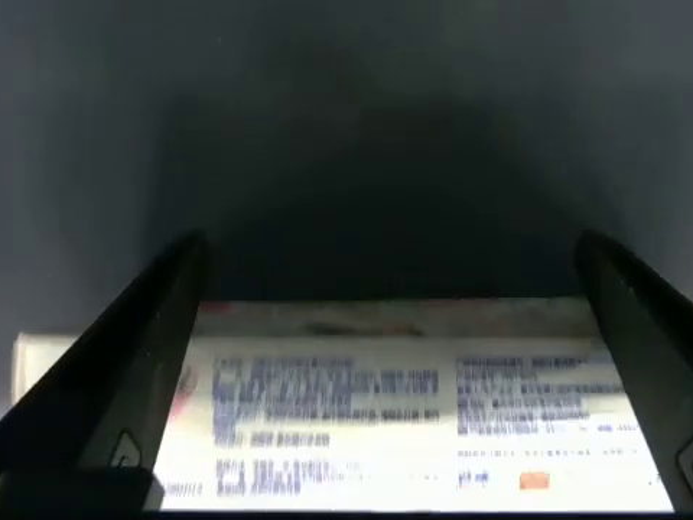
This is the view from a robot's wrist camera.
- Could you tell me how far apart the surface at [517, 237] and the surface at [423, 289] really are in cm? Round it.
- roughly 4 cm
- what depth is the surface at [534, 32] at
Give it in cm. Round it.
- roughly 17 cm
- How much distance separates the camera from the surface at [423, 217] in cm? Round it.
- roughly 17 cm
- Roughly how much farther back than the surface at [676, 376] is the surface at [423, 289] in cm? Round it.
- roughly 9 cm
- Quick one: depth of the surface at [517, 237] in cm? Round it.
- roughly 17 cm
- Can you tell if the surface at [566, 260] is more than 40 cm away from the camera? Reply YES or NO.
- NO
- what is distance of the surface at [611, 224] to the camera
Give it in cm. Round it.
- roughly 17 cm
